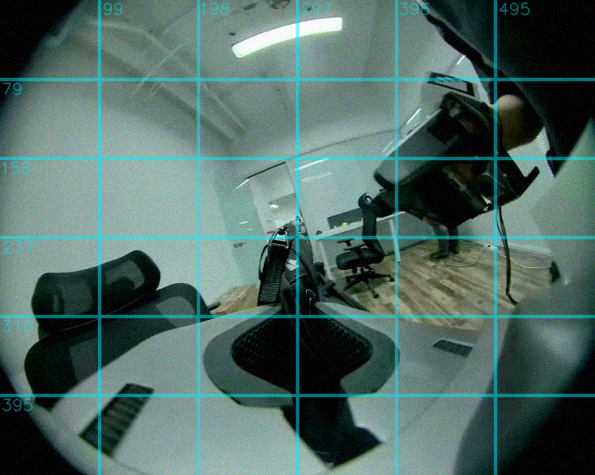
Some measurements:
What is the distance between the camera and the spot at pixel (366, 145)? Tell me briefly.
About 8.3 feet.
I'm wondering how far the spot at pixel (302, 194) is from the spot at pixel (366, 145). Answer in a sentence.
I'd say 5.7 feet.
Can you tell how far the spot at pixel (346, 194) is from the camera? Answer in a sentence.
The spot at pixel (346, 194) sits about 8.8 feet away.
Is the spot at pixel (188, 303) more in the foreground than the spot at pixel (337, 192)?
Yes
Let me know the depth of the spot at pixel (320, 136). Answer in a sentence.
The camera is 8.7 feet from the spot at pixel (320, 136).
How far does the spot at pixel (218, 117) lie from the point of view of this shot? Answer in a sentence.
It's 7.0 feet away.
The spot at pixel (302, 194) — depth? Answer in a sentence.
It's 9.3 feet away.
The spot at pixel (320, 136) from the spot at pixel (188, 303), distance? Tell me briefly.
roughly 11.2 feet
